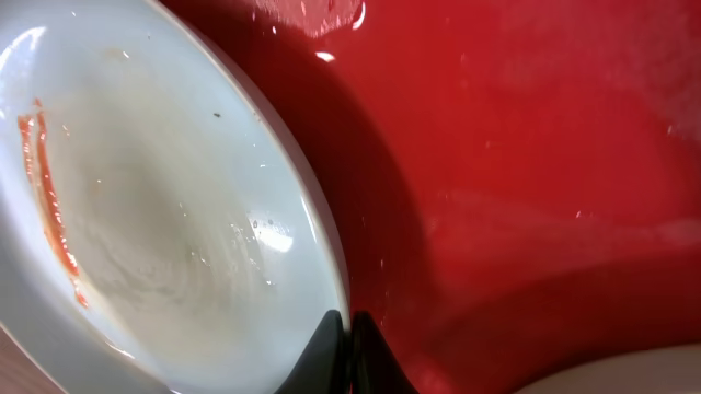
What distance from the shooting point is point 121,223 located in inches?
5.23

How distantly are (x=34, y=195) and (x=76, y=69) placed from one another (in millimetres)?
59

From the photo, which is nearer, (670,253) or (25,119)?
(670,253)

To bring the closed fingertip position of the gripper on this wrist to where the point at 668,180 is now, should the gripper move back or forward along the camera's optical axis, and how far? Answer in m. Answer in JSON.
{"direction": "back", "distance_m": 0.022}

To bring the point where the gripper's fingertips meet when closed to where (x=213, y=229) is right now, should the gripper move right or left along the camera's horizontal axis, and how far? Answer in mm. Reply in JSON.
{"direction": "left", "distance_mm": 44}

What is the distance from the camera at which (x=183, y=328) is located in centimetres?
14.1

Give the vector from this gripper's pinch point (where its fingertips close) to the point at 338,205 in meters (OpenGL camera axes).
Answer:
(-0.002, 0.032, -0.006)

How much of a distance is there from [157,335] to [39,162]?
0.262 ft

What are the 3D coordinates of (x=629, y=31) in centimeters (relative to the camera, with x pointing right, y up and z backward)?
(5.2, 3.0, -6.5)

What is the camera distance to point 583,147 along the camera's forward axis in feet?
0.246

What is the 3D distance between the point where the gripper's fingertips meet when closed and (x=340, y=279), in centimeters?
1.3

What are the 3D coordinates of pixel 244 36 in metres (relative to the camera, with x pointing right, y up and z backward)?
(-0.026, 0.041, -0.090)

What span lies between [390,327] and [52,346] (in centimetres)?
14.8

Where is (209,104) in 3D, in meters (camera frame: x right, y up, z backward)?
(-0.037, 0.025, -0.096)

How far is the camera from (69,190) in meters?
0.133

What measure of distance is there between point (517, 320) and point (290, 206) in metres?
0.069

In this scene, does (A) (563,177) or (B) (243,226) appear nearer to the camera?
(A) (563,177)

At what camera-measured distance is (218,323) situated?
0.133m

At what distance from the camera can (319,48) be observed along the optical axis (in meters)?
0.085

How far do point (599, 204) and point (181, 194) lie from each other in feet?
0.385

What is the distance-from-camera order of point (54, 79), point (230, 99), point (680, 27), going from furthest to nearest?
point (54, 79) → point (230, 99) → point (680, 27)

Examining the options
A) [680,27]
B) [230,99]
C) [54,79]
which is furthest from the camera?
[54,79]

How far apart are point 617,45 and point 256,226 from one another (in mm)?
97

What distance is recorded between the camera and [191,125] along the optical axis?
0.338 ft

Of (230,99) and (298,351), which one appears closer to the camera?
(230,99)

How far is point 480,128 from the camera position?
0.264 feet

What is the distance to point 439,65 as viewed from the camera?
78mm
